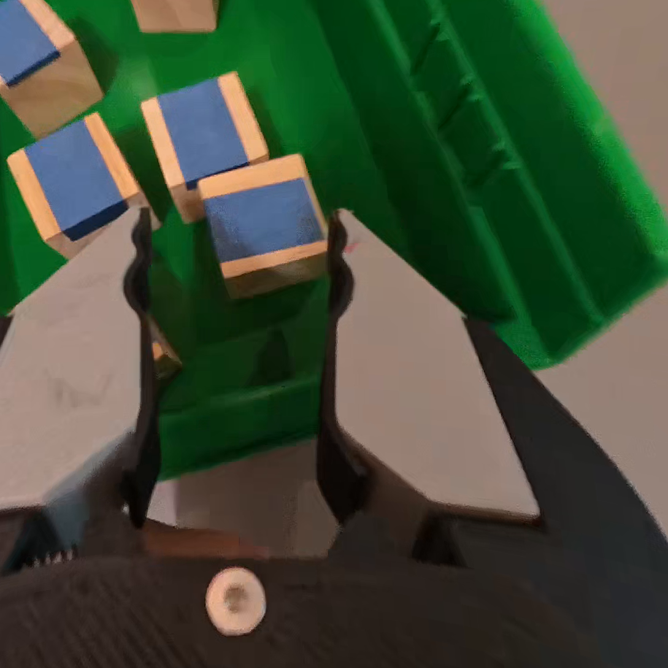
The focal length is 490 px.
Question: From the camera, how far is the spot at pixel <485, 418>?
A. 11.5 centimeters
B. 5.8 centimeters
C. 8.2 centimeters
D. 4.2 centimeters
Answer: C.

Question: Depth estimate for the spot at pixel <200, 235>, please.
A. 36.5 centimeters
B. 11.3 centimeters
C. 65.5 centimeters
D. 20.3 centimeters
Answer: D.

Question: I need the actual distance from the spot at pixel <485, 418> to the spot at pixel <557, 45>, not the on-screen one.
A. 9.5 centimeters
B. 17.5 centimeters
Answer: A.

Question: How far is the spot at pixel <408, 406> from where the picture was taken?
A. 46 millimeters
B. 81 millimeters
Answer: B.

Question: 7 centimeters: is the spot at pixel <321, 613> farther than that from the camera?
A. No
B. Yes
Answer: A.

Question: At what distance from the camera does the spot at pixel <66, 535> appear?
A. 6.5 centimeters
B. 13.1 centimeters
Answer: A.

